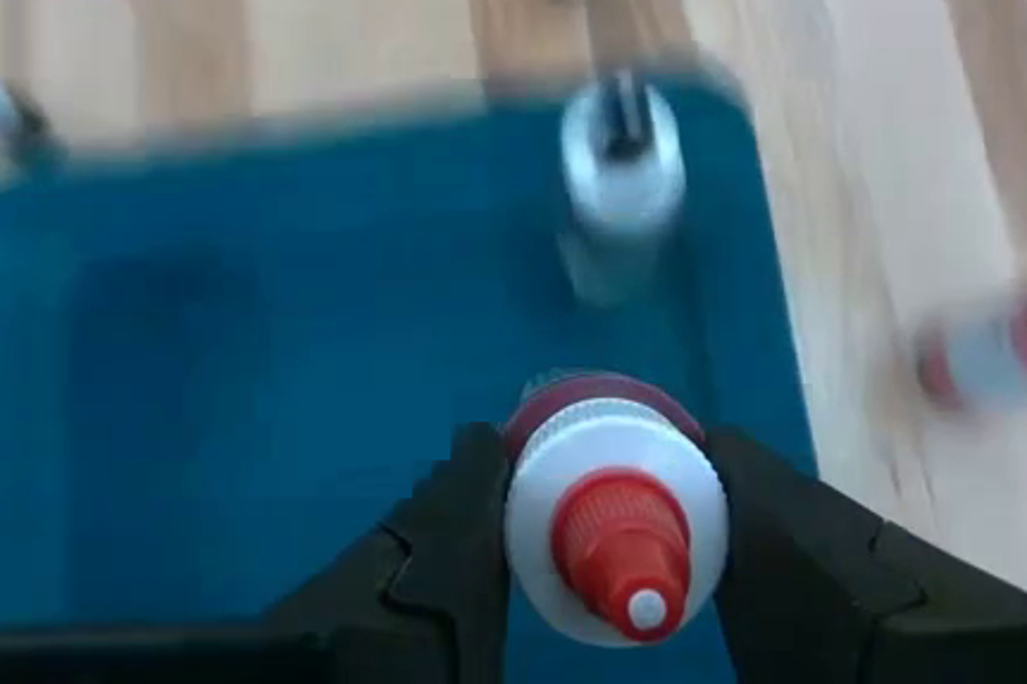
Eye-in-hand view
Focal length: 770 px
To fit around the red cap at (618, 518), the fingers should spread 0.6 inches.
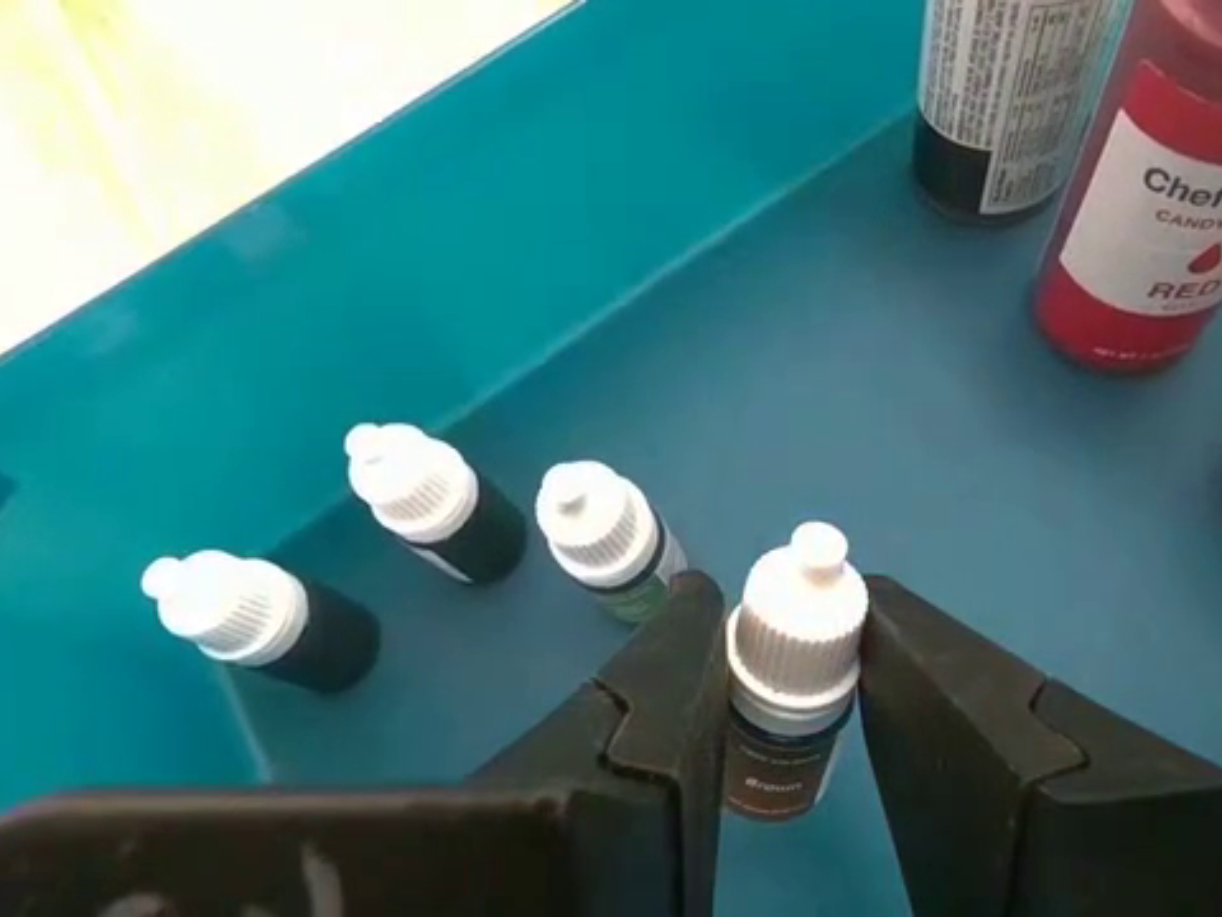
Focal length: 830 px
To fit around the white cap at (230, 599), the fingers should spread 0.7 inches.
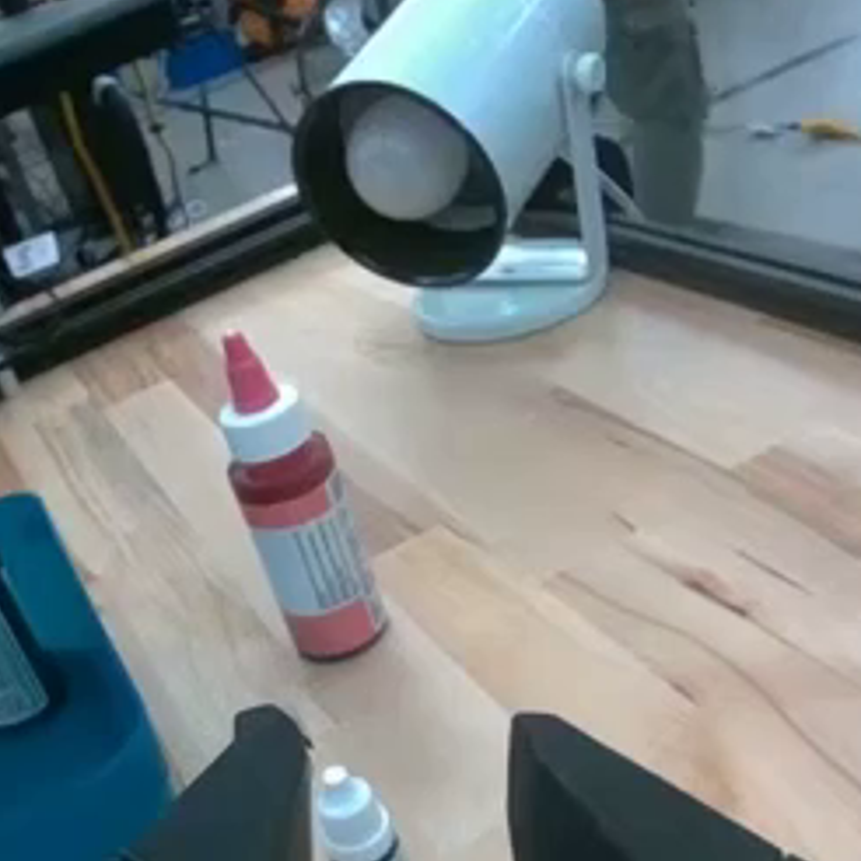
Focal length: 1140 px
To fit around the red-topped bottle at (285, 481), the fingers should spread 1.3 inches.
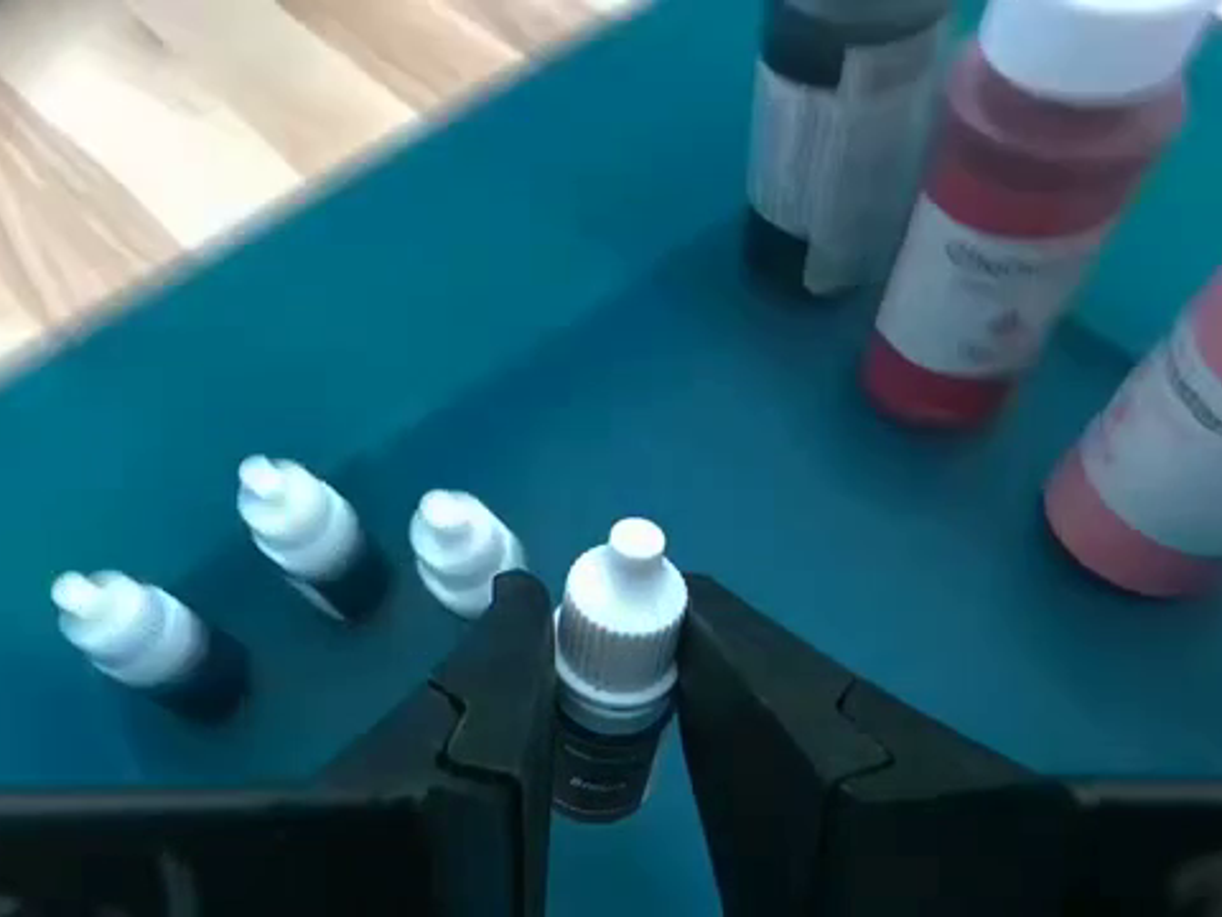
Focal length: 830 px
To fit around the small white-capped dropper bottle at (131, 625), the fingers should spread 0.7 inches.
